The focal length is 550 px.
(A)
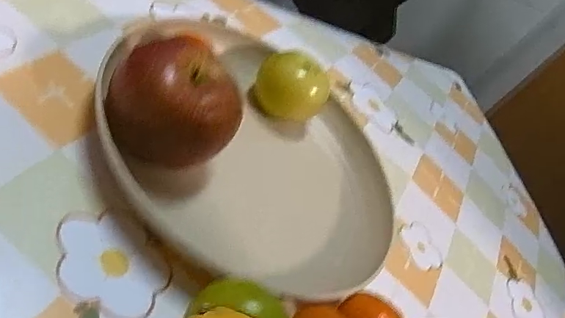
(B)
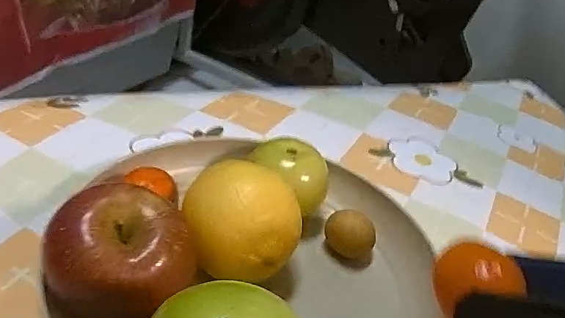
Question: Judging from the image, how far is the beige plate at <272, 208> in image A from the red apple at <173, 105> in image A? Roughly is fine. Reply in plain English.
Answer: Straight line: 0.10 m.

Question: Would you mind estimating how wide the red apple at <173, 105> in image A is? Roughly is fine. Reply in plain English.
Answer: Maybe 0.06 m.

